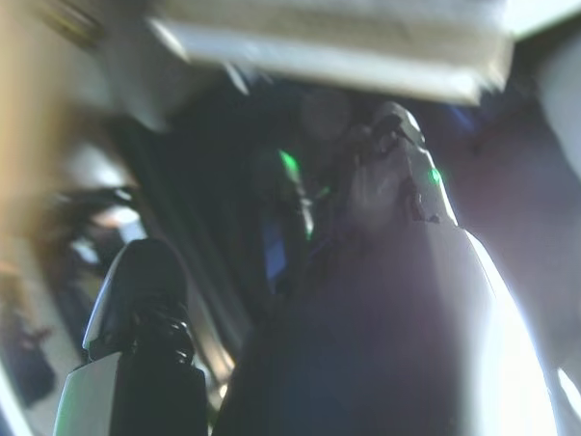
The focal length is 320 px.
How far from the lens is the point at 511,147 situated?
1.419 ft

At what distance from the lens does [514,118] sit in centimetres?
42.5

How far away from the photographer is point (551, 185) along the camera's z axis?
0.428 m

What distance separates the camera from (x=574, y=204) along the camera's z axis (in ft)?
1.393

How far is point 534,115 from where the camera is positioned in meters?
0.419

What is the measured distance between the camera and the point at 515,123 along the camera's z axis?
42.6 cm
